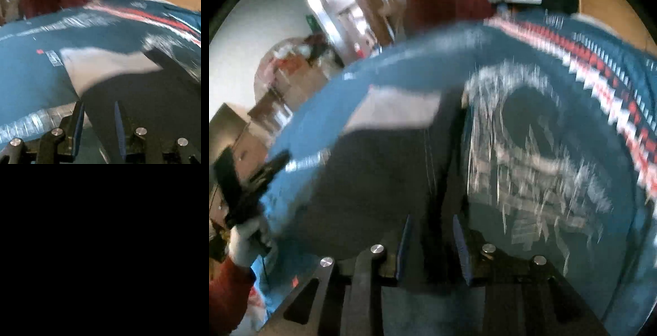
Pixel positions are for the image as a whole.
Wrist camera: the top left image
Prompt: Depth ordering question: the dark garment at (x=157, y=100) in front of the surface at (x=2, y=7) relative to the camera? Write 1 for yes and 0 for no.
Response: 1

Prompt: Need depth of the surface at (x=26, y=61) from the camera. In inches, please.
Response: 15.7 in

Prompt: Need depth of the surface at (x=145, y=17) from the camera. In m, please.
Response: 0.727 m

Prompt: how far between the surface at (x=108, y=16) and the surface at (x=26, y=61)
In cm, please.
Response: 58.6 cm

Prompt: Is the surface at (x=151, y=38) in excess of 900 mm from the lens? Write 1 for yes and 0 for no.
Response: 0

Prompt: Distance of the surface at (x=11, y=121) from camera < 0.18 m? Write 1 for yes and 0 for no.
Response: 0

